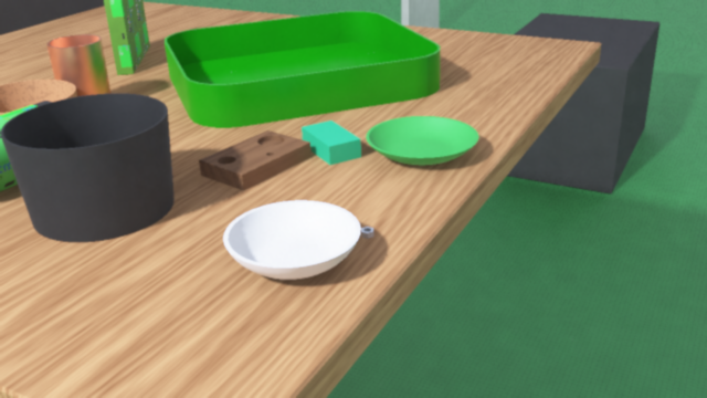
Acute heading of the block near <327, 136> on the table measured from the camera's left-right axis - 61°
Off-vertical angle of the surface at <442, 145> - 88°
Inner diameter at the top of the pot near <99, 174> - 5 inches
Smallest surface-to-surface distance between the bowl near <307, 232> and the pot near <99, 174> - 3 inches
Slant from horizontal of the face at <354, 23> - 90°
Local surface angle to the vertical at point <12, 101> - 5°
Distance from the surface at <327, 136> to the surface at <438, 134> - 5 inches
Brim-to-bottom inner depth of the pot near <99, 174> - 3 inches
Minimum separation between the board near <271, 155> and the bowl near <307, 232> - 3 inches
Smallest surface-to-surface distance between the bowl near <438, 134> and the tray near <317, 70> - 4 inches
